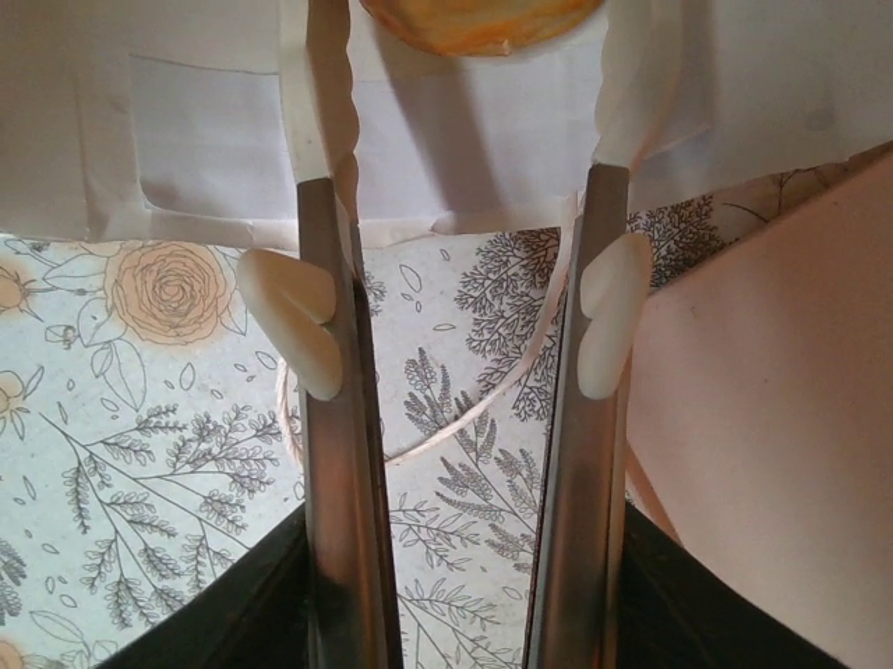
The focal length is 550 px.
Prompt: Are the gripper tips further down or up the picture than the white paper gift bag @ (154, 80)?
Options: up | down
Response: down

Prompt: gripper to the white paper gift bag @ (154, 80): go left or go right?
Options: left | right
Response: left

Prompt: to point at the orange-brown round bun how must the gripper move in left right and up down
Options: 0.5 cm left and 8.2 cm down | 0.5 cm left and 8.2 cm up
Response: 0.5 cm left and 8.2 cm up

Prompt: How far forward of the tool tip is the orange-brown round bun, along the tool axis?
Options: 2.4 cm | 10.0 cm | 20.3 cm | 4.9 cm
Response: 10.0 cm

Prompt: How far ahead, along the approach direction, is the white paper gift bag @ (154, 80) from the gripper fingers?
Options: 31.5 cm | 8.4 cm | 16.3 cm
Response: 8.4 cm

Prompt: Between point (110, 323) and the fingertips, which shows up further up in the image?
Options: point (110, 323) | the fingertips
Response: point (110, 323)

